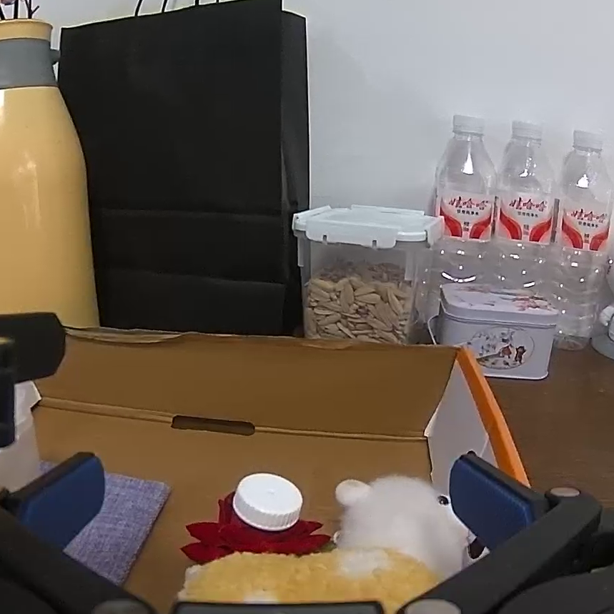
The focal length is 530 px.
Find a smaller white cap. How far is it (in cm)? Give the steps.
Pixel: (268, 502)
Opposite edges: (234, 493), (300, 510)
Size in pixels = sqrt((300 - 234)**2 + (510 - 493)**2) = 68 px
Real size ~ 2.9 cm
Depth = focal length * real size / size in pixels = 530 * 2.9 / 68 = 22.6 cm
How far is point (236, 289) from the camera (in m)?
0.495
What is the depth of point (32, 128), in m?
0.377
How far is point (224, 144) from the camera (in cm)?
45.3
